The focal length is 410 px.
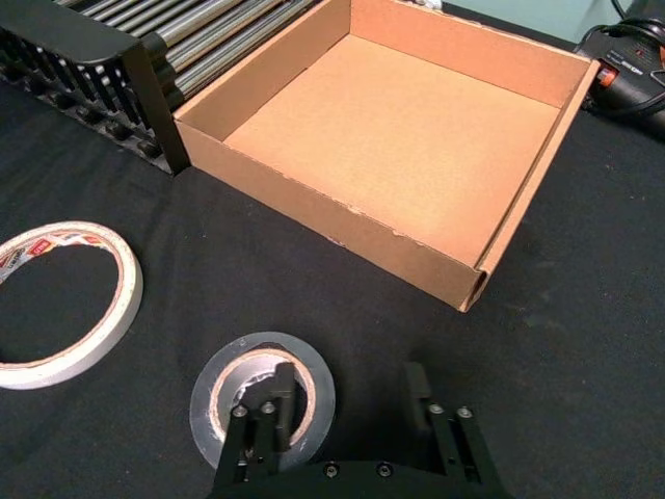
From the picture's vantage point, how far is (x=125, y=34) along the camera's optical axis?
0.202 meters

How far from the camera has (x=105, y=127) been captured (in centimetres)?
28.2

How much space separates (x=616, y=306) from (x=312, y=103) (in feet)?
0.773

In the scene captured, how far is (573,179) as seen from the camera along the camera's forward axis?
0.264m

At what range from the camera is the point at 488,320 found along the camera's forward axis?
0.688ft

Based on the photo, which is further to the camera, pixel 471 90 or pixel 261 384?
pixel 471 90

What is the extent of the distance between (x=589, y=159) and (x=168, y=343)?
286 mm

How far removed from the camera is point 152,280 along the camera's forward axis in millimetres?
225

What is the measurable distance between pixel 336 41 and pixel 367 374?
11.21 inches

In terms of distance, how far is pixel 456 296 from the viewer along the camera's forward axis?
0.205 metres

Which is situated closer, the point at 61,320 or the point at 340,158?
the point at 61,320

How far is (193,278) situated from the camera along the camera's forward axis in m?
0.226

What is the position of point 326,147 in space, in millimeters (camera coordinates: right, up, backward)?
(-6, 74, -280)

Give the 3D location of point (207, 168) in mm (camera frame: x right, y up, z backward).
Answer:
(-83, 56, -265)

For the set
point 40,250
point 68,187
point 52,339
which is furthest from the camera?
point 68,187

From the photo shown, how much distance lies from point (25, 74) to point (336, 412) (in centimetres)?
34.3

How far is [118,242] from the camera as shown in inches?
8.94

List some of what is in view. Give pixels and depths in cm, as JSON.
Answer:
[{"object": "silver tape", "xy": [212, 386], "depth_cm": 18.0}, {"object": "brown box", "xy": [312, 212], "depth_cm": 22.8}]
